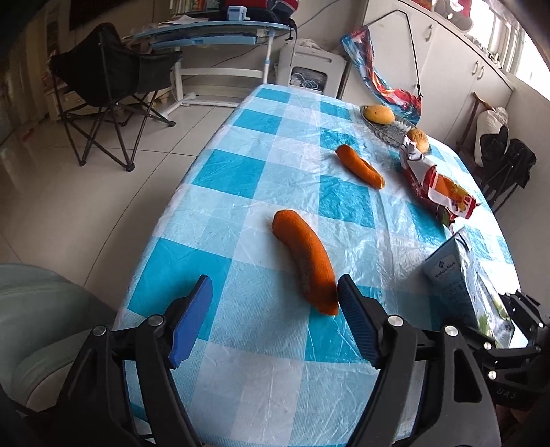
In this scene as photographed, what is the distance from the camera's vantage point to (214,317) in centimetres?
10.9

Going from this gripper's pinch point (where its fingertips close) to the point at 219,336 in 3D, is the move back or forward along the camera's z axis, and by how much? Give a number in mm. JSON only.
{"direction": "back", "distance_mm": 28}

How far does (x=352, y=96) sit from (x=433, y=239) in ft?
3.682

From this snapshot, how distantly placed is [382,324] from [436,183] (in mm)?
213

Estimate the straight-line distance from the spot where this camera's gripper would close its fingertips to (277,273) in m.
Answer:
0.005

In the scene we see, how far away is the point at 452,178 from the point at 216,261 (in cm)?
38.9

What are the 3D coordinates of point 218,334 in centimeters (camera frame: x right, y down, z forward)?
(-3.1, 6.2, 10.4)

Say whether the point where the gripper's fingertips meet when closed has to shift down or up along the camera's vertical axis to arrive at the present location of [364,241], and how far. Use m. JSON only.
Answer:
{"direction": "up", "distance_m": 0.020}

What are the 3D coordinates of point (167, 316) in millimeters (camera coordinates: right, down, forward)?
(-45, 39, 75)

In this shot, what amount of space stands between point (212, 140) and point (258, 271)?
0.154 m

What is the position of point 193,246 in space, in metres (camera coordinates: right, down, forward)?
(-0.054, 0.016, 0.135)

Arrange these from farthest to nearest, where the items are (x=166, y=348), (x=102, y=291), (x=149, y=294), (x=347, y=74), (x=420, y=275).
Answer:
1. (x=347, y=74)
2. (x=102, y=291)
3. (x=420, y=275)
4. (x=149, y=294)
5. (x=166, y=348)

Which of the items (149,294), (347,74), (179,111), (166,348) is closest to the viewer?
(166,348)

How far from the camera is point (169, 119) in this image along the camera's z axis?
1.056 meters

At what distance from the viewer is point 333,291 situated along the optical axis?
118 millimetres

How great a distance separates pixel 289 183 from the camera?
187 mm

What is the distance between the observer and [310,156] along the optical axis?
0.220 m

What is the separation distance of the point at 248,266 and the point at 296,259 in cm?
3.1

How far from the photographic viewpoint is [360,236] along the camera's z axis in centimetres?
16.2

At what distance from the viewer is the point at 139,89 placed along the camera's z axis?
0.594m

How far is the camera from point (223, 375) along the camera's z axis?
8.9 cm

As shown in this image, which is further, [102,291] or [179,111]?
[179,111]

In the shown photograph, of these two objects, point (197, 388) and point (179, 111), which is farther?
point (179, 111)

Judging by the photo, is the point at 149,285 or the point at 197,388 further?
the point at 149,285

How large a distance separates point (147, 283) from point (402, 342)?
0.137 m

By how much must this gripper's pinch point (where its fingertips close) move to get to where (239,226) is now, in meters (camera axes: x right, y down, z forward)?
(-0.024, -0.033, 0.021)

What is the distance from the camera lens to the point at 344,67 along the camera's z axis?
862 mm
